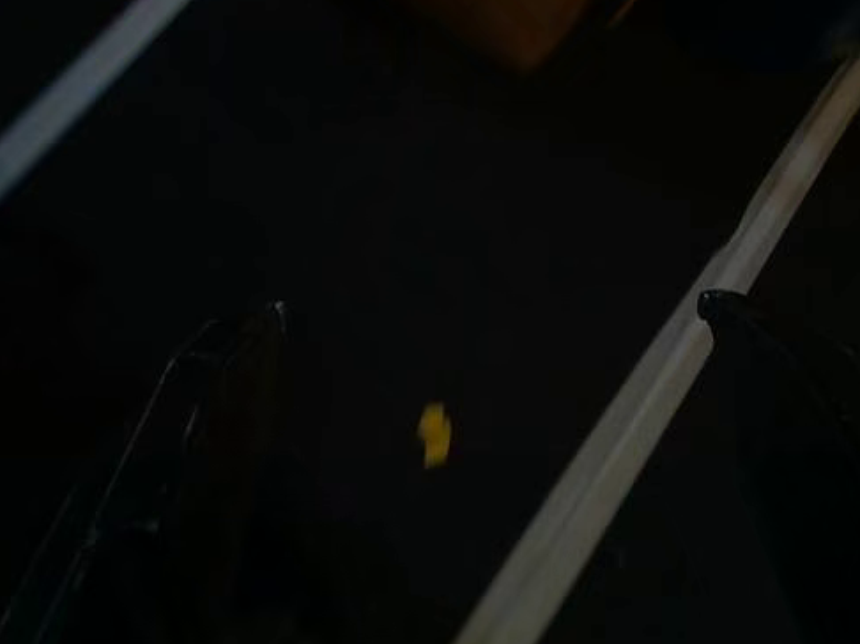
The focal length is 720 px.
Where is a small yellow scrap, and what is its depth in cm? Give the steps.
Location: (432, 430)
Edges: (434, 402), (434, 467)
Size in pixels = 467 − 402 = 65 px
True size ≈ 4.8 cm
Distance = focal length × true size ÷ size in pixels = 720 × 4.8 ÷ 65 = 53.2 cm
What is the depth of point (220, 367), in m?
0.08
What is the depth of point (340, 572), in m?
0.52
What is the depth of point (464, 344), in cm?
56.3
